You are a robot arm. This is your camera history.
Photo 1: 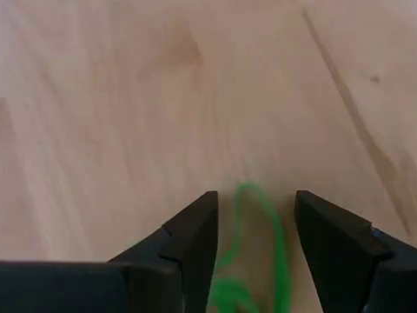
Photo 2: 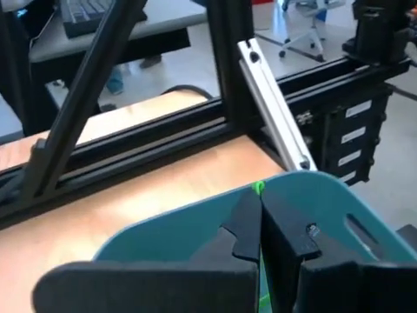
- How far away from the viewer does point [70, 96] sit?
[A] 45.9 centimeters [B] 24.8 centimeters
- [B]
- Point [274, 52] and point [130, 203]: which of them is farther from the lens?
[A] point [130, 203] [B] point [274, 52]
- [B]
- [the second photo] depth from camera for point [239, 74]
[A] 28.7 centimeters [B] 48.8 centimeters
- [A]
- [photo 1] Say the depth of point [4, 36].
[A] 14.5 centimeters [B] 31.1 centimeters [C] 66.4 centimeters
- [A]
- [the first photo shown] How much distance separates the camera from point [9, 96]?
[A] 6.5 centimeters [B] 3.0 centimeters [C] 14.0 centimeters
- [C]
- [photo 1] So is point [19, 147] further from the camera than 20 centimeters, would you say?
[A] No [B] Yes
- [A]
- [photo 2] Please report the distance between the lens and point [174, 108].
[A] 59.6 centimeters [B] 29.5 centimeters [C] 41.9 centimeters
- [C]
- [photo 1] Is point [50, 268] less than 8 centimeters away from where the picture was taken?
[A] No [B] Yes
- [B]
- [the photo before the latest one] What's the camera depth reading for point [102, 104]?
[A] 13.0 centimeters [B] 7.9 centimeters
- [A]
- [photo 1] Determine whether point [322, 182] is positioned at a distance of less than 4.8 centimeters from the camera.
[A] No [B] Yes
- [A]
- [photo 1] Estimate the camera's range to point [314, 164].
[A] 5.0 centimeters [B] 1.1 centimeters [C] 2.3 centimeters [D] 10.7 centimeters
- [D]
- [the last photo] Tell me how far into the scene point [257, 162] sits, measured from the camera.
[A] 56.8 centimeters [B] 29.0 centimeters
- [B]
